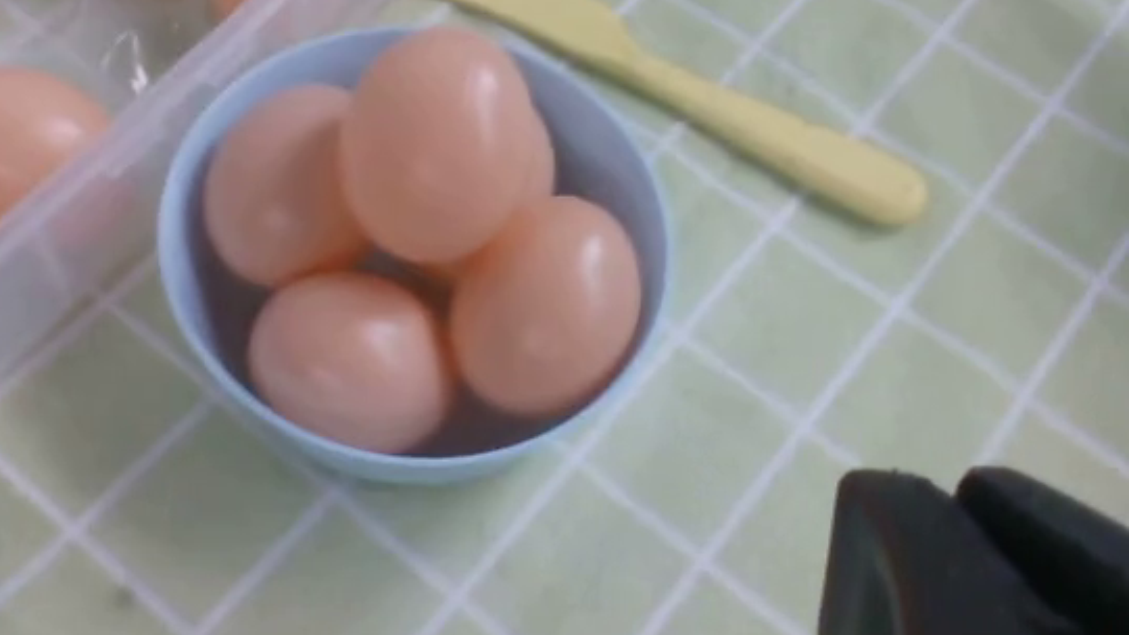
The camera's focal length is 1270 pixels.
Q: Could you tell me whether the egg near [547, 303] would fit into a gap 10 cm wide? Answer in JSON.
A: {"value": true}
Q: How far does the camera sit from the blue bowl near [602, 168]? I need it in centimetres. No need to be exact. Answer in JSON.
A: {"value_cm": 32}
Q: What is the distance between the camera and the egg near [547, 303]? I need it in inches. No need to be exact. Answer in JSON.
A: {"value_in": 11}
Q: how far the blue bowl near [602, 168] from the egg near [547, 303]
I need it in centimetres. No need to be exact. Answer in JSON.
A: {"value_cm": 5}
